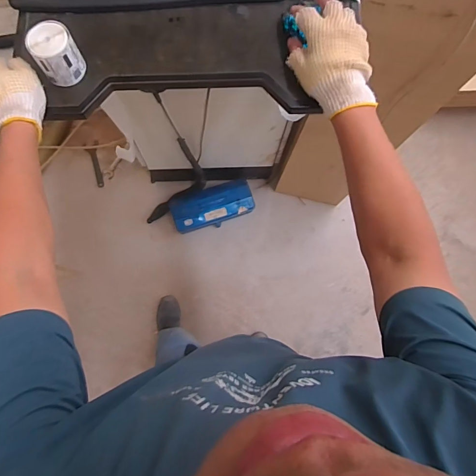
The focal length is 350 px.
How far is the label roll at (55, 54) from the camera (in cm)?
52.0
